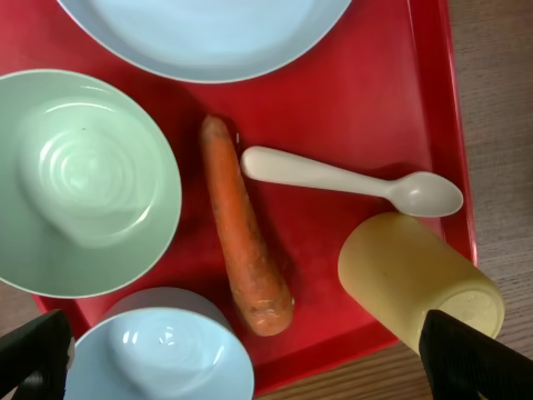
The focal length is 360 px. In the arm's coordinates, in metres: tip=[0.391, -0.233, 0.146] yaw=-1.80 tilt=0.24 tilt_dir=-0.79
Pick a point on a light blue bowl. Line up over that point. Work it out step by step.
Light blue bowl: at (161, 353)
Spot straight below the gripper: (220, 203)
Offset right in the picture ≈ -0.043 m
Offset up in the picture ≈ -0.123 m
Picture right, in the arm's axes = (cos(yaw), sin(yaw)) = (cos(-1.80), sin(-1.80)) = (-0.227, -0.974)
Picture up, in the arm's axes = (-sin(yaw), cos(yaw)) = (0.974, -0.227)
Move = offset right * picture right + offset up * picture up = -0.043 * (-0.227, -0.974) + (-0.123) * (0.974, -0.227) = (-0.110, 0.070) m
New position = tip + move = (0.391, -0.233) + (-0.110, 0.070) = (0.281, -0.163) m
Length of the move = sqrt((-0.110)^2 + 0.070^2) = 0.130 m
Already lined up (within 0.02 m)? 0.130 >= 0.02, so no
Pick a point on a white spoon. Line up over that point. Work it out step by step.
White spoon: at (424, 196)
Spot straight below the gripper: (220, 203)
Offset right in the picture ≈ 0.141 m
Offset up in the picture ≈ -0.001 m
Picture right, in the arm's axes = (cos(yaw), sin(yaw)) = (cos(-1.80), sin(-1.80)) = (-0.227, -0.974)
Picture up, in the arm's axes = (-sin(yaw), cos(yaw)) = (0.974, -0.227)
Move = offset right * picture right + offset up * picture up = 0.141 * (-0.227, -0.974) + (-0.001) * (0.974, -0.227) = (-0.033, -0.137) m
New position = tip + move = (0.391, -0.233) + (-0.033, -0.137) = (0.358, -0.370) m
Length of the move = sqrt((-0.033)^2 + (-0.137)^2) = 0.141 m
Already lined up (within 0.02 m)? 0.141 >= 0.02, so no
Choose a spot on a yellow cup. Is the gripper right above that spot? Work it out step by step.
Yellow cup: at (408, 277)
Spot straight below the gripper: (220, 203)
Offset right in the picture ≈ 0.103 m
Offset up in the picture ≈ -0.035 m
Picture right, in the arm's axes = (cos(yaw), sin(yaw)) = (cos(-1.80), sin(-1.80)) = (-0.227, -0.974)
Picture up, in the arm's axes = (-sin(yaw), cos(yaw)) = (0.974, -0.227)
Move = offset right * picture right + offset up * picture up = 0.103 * (-0.227, -0.974) + (-0.035) * (0.974, -0.227) = (-0.057, -0.092) m
New position = tip + move = (0.391, -0.233) + (-0.057, -0.092) = (0.334, -0.325) m
Length of the move = sqrt((-0.057)^2 + (-0.092)^2) = 0.108 m
Lined up (within 0.02 m)? 0.108 >= 0.02, so no
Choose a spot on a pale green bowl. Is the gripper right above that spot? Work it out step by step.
Pale green bowl: at (57, 189)
Spot straight below the gripper: (220, 203)
Offset right in the picture ≈ -0.101 m
Offset up in the picture ≈ 0.005 m
Picture right, in the arm's axes = (cos(yaw), sin(yaw)) = (cos(-1.80), sin(-1.80)) = (-0.227, -0.974)
Picture up, in the arm's axes = (-sin(yaw), cos(yaw)) = (0.974, -0.227)
Move = offset right * picture right + offset up * picture up = -0.101 * (-0.227, -0.974) + 0.005 * (0.974, -0.227) = (0.028, 0.097) m
New position = tip + move = (0.391, -0.233) + (0.028, 0.097) = (0.419, -0.136) m
Length of the move = sqrt(0.028^2 + 0.097^2) = 0.101 m
Lined up (within 0.02 m)? 0.101 >= 0.02, so no
